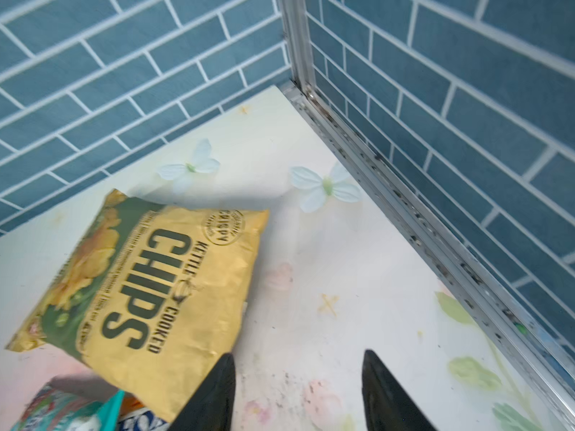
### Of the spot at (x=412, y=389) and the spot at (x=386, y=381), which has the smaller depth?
the spot at (x=386, y=381)

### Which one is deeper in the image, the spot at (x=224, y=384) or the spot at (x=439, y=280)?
the spot at (x=439, y=280)

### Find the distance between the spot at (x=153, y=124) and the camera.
46.6 cm

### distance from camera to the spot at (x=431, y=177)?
31.4 cm

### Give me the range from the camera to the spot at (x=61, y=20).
32.9 cm

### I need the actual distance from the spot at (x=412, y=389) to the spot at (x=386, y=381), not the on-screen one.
20.4 cm

